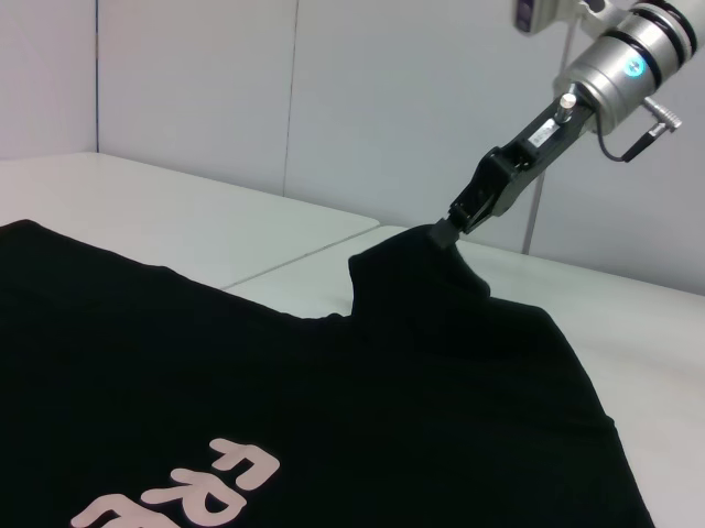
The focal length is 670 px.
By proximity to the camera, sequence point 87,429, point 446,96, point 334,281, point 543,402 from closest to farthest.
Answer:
1. point 87,429
2. point 543,402
3. point 334,281
4. point 446,96

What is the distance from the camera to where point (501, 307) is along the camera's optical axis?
19.79 inches

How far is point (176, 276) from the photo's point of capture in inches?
25.03

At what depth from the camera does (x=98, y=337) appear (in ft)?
1.654

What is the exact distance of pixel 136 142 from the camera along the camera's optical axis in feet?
3.615

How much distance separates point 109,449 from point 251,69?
71.4 cm

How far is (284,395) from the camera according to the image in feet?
1.484

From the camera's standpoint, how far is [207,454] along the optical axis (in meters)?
0.384

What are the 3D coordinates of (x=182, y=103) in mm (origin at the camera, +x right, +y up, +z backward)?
(-252, 255, -1044)

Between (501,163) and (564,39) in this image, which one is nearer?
(501,163)

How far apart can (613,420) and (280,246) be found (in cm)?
42.3

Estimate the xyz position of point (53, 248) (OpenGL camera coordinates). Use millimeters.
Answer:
(-288, 20, -670)

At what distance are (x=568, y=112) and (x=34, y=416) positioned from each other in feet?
1.304

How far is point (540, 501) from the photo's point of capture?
0.372m

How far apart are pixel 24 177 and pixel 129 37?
0.943ft

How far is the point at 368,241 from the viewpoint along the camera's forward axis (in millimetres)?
838

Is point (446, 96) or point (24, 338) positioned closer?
point (24, 338)
